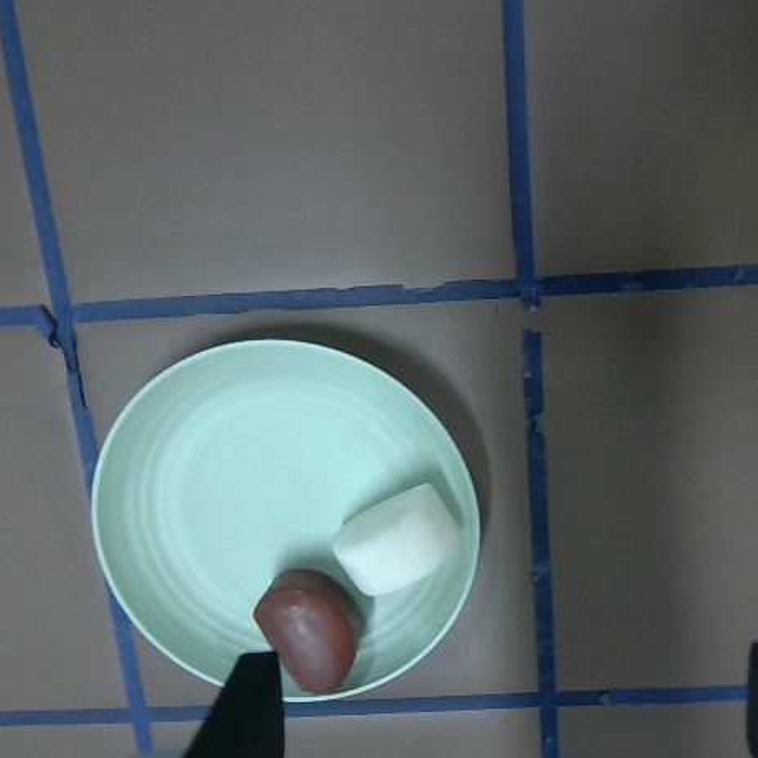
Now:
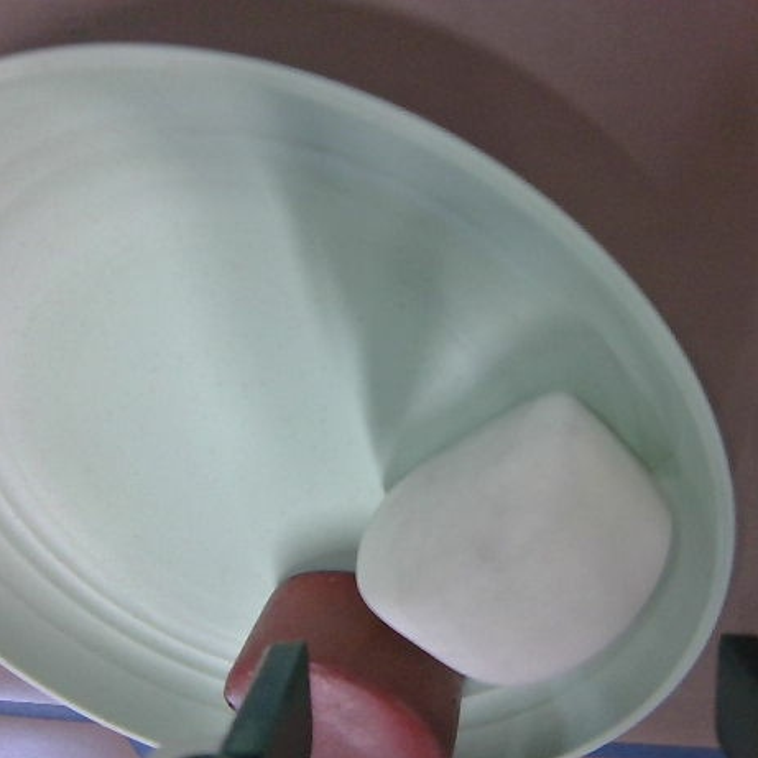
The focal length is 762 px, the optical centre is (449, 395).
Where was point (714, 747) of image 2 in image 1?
[475, 694]
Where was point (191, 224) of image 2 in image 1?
[256, 415]
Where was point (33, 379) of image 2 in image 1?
[169, 480]
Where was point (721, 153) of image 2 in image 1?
[443, 397]
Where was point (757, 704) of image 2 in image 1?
on the gripper
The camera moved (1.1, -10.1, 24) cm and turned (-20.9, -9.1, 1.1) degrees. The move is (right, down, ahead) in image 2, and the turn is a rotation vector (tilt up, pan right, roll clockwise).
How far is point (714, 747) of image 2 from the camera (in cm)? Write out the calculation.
Match in image 1: (475, 694)
Lens distortion: small
With the camera's turn undone = (475, 694) rotated by (20.9, 9.1, -1.1) degrees = (596, 402)
Parallax in y = 402 − 747 = -345 px
Pixels from centre = 402 − 395 = 7 px
Depth = (focal length × move down − pixels from centre × move ahead) / parallax = (762 × (-10.1) − 7 × 24) / (-345) = (-7696.2 − 168) / (-345) = -7864.2 / (-345) = 22.8 cm
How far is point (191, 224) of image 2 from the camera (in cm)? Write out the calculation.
Match in image 1: (256, 415)
Lens distortion: small
With the camera's turn undone = (256, 415) rotated by (20.9, 9.1, -1.1) degrees = (372, 132)
Parallax in x = 372 − 191 = 181 px
Pixels from centre = 372 − 449 = -77 px
Depth = (focal length × move right − pixels from centre × move ahead) / parallax = (762 × 1.1 − (-77) × 24) / 181 = (838.2 − (-1848)) / 181 = 2686.2 / 181 = 14.8 cm
